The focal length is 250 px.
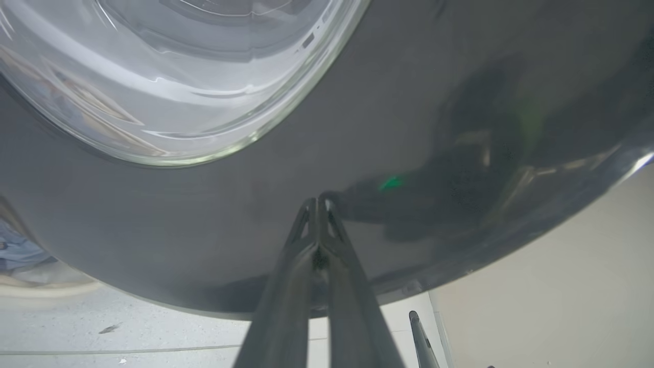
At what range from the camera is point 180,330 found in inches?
20.68

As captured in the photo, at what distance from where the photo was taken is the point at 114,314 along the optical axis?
0.439m

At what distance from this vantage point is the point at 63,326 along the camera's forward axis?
0.373m

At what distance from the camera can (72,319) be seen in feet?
1.265

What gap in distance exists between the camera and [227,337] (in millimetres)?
615

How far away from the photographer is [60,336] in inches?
14.36
